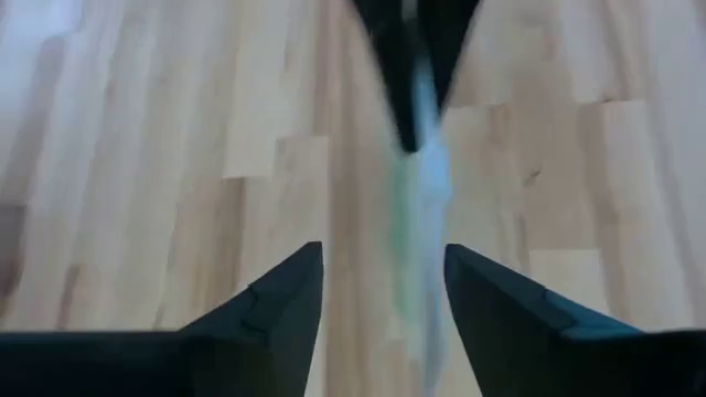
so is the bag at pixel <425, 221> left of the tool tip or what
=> no
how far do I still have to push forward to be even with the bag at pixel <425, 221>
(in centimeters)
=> approx. 13.6 cm
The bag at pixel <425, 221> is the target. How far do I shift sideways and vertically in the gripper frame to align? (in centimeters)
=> 3.9 cm right / 4.4 cm down
